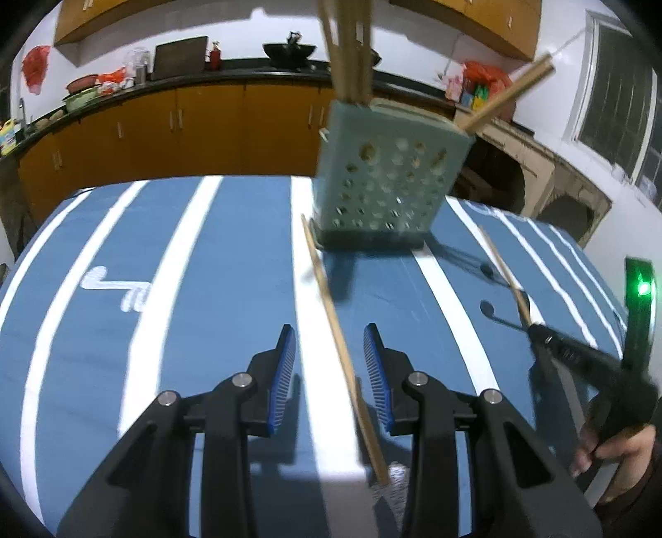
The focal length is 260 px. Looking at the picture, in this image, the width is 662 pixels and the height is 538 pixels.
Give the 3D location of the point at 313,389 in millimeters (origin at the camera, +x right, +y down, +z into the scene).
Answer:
(-11, 77, 152)

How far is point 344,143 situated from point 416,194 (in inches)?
3.47

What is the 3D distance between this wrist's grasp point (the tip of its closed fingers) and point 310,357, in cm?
4.8

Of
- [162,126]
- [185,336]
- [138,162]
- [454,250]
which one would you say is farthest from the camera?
[138,162]

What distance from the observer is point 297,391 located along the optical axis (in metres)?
0.15

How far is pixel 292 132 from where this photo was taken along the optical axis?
1186 mm

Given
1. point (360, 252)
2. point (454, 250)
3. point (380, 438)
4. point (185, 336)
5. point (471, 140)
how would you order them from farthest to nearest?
point (454, 250) → point (360, 252) → point (471, 140) → point (185, 336) → point (380, 438)

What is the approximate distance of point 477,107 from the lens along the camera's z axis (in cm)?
138.7

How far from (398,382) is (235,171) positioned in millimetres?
1471

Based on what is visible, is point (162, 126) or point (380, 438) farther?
point (162, 126)

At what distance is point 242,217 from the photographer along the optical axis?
26.9cm

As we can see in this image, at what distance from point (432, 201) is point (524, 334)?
176 mm

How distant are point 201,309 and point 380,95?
1348 mm

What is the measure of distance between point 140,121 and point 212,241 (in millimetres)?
1393

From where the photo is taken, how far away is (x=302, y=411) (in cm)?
13.9

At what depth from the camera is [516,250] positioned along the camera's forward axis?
1.089ft

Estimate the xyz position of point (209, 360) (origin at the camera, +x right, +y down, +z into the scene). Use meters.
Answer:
(-0.082, 0.062, 0.152)

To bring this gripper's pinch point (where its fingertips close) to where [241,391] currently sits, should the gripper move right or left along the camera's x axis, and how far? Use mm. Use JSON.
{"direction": "left", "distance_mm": 28}

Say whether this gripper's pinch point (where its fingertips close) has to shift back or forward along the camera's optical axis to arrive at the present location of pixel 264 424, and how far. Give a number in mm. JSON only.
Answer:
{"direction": "back", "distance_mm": 68}

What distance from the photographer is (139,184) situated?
0.29 meters

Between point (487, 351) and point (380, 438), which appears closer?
point (380, 438)

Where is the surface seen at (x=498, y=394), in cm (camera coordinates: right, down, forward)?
(5.6, 4.1, 6.3)

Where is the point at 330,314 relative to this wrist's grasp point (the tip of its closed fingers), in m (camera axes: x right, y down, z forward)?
(0.001, 0.000, 0.064)

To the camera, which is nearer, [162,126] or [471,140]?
[471,140]

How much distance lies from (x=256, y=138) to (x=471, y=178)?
3.755 feet

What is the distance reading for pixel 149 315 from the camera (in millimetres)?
163

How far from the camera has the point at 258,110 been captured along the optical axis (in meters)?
1.06
